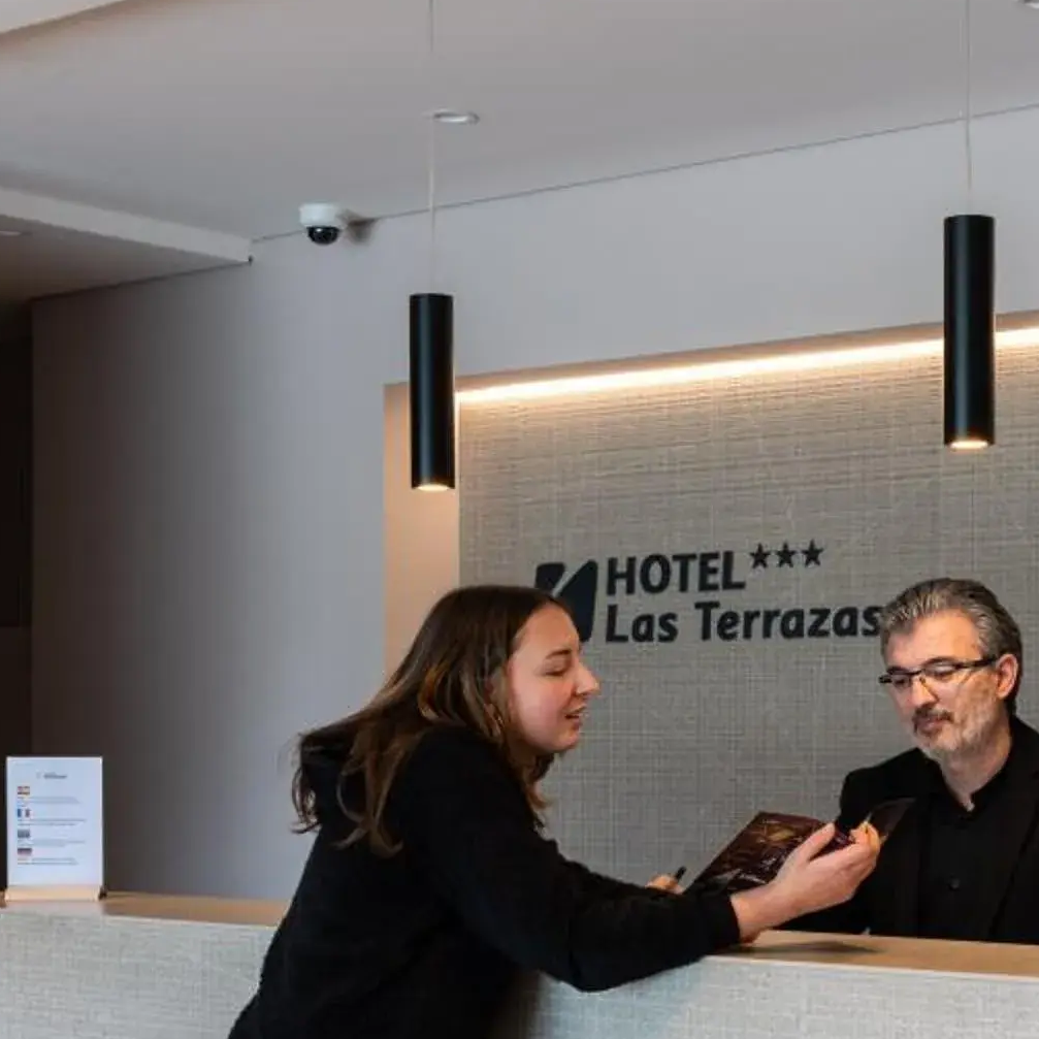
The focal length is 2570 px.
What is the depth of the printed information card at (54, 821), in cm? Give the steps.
Edges: (54, 756), (54, 901)
Actual size ≈ 23.0 cm
Size in the image = 901 − 756 = 145 px
Distance from the camera = focal length × actual size / size in the image = 2570 × 23.0 / 145 = 407.7 cm
